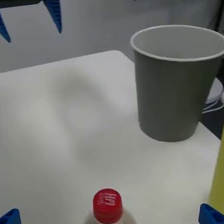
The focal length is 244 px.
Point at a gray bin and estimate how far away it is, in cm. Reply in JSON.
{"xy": [175, 91], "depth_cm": 50.7}
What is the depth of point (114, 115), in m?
0.723
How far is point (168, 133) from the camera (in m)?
0.603
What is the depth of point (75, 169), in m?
0.567
